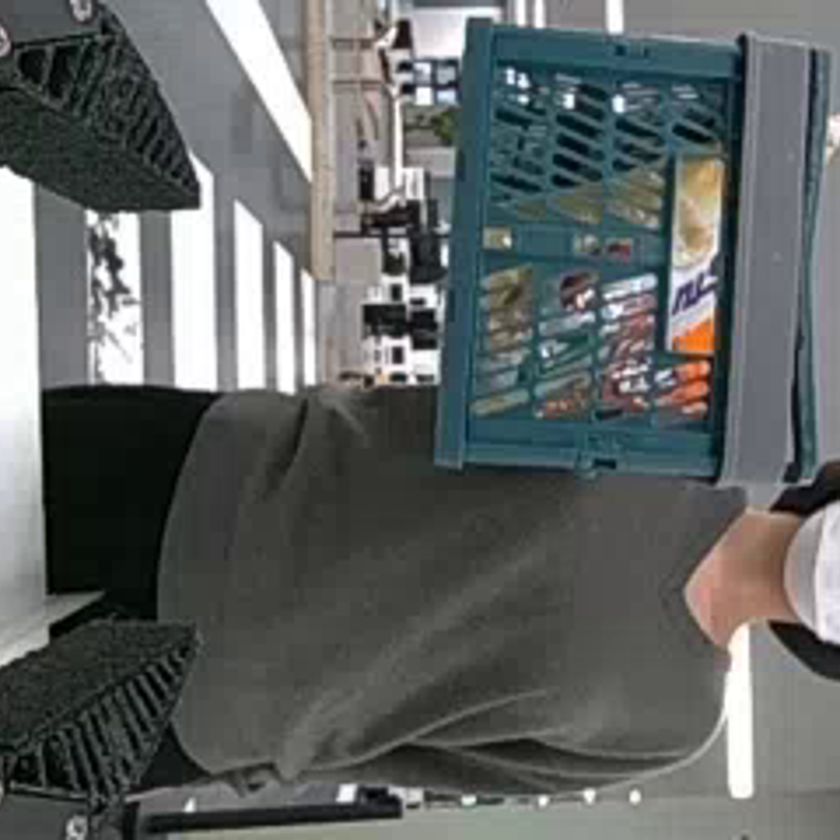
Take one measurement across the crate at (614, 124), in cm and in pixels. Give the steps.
True span ≈ 23.8 cm
Edge pixels: (451, 244), (811, 263)
Span in the image = √((811 − 451)² + (263 − 244)²) = 361 px
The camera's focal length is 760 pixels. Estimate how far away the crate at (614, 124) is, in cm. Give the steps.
Distance = focal length × true span / span in the image = 760 × 23.8 / 361 = 50.1 cm
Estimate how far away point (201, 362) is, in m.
3.38
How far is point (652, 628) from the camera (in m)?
0.70
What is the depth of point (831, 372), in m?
3.31
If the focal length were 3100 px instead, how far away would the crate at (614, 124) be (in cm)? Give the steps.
Distance = focal length × true span / span in the image = 3100 × 23.8 / 361 = 204.4 cm
